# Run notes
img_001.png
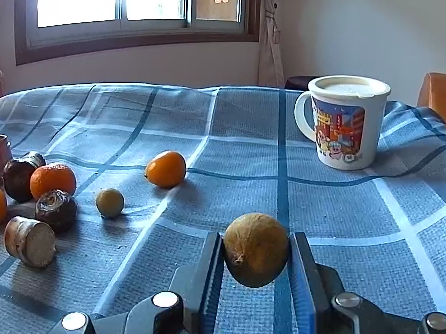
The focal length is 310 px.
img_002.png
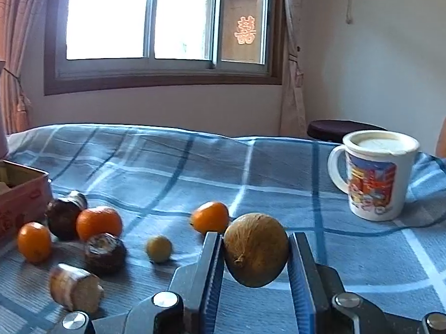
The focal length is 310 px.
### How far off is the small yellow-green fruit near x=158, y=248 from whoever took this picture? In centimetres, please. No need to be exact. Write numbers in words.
Twenty-five centimetres

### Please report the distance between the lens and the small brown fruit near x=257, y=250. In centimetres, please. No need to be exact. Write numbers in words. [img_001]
Ten centimetres

